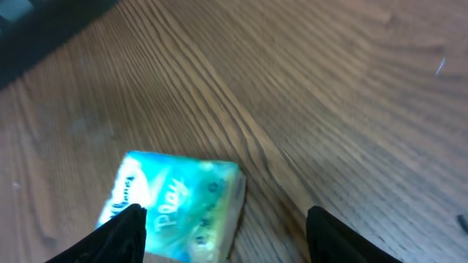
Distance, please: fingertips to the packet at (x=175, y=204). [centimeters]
4.0
